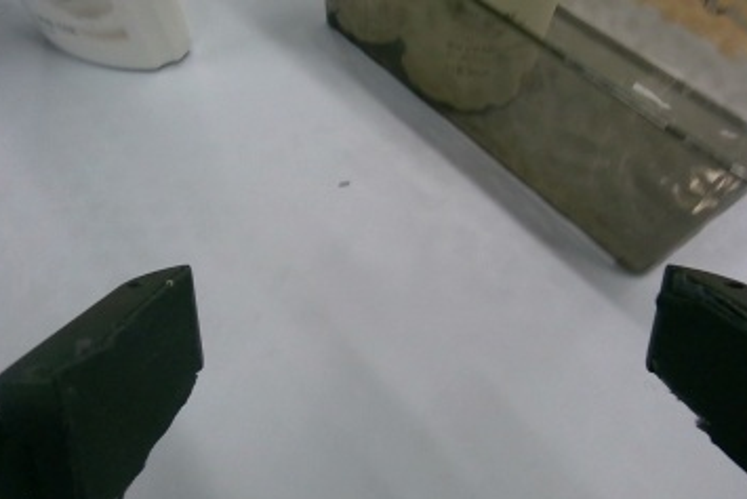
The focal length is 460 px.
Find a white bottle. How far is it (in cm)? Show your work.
Location: (127, 34)
Edge pixels: (45, 34), (188, 34)
Apparent size = 188 - 45 = 143 px
True size ≈ 8.6 cm
Depth = focal length * true size / apparent size = 460 * 8.6 / 143 = 27.7 cm
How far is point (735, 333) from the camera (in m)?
0.07
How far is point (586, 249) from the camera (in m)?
0.23
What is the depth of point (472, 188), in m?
0.24
